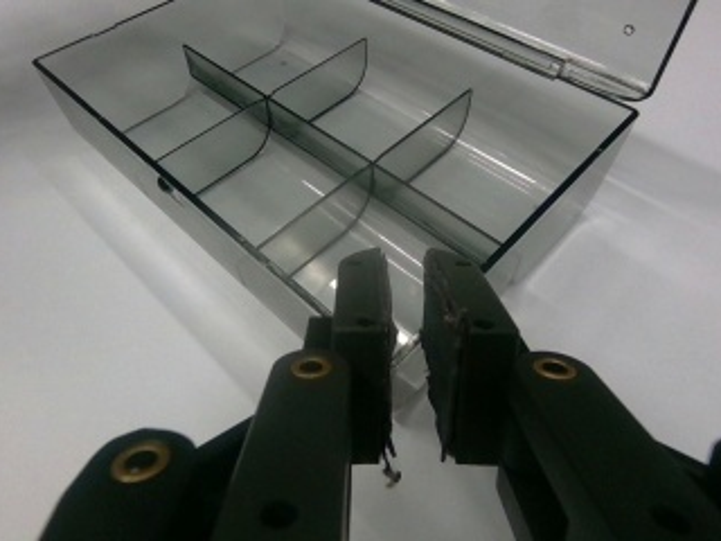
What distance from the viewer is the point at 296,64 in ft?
0.836

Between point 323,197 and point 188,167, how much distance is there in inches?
2.11

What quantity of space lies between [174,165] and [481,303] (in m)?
0.144

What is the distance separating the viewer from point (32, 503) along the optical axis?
0.135 metres

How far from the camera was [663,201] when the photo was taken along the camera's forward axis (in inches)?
7.70

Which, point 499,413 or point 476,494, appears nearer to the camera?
point 499,413

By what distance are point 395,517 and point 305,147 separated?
0.463ft

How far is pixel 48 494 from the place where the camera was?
0.136 meters

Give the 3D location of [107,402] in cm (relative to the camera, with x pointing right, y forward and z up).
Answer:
(-7.9, 15.2, -4.1)

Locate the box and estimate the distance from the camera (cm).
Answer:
[251, 215], 19.3 cm

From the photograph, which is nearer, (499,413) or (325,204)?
(499,413)

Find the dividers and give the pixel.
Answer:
(330, 170)

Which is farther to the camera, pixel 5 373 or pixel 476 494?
pixel 5 373

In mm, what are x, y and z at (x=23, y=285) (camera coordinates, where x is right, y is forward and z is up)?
(-125, 179, -5)

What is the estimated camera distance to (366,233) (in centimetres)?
18.6

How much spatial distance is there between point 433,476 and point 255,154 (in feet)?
0.481

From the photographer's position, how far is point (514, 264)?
0.149 meters

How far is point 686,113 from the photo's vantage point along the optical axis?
22.8 cm

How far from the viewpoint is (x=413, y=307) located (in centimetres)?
16.8
